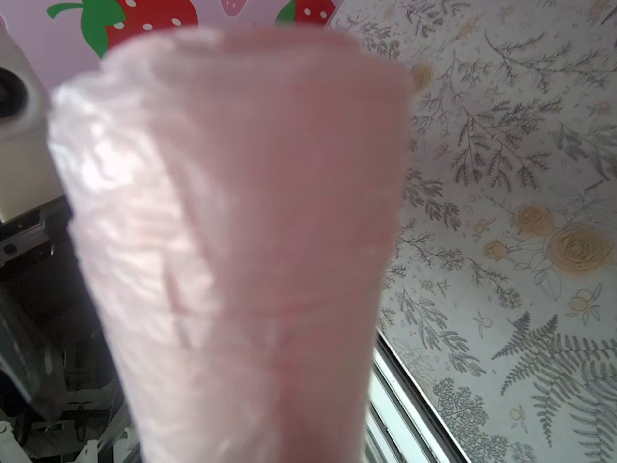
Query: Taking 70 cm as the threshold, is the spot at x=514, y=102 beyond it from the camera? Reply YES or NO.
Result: NO
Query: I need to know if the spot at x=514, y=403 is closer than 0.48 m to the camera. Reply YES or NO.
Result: YES
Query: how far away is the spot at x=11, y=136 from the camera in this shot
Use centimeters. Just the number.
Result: 12.5
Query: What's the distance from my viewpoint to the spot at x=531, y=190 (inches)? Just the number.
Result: 13.8
